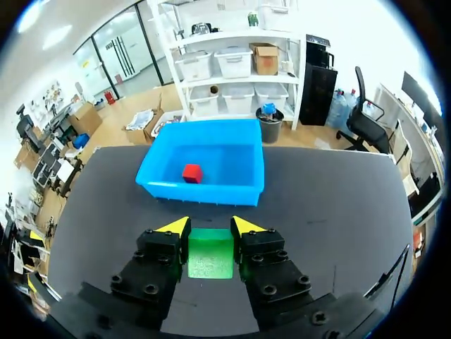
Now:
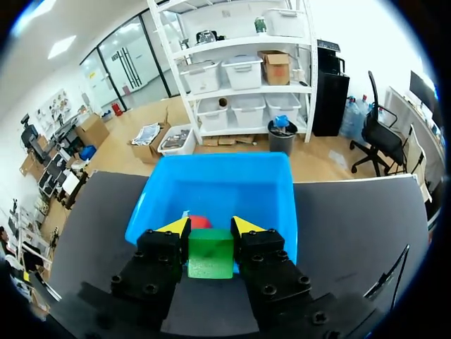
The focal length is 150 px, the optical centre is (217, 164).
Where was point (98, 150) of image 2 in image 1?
[91, 138]
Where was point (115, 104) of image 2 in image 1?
[107, 93]
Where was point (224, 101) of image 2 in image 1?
[215, 88]
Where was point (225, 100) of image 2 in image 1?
[216, 88]
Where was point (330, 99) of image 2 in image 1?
[317, 90]
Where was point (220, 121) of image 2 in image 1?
[211, 108]
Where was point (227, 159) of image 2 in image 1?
[215, 125]
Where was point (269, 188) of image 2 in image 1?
[248, 149]
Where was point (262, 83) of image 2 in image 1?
[251, 73]
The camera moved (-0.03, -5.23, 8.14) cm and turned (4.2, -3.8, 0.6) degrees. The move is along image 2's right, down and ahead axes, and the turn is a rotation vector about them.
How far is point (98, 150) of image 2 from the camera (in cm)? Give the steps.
Same point in image 1: (91, 138)
Lens distortion: too large to triangulate
Depth ≈ 219.3 cm
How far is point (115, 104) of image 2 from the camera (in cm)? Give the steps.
Same point in image 1: (107, 93)
Lens distortion: too large to triangulate
Depth ≈ 304.7 cm
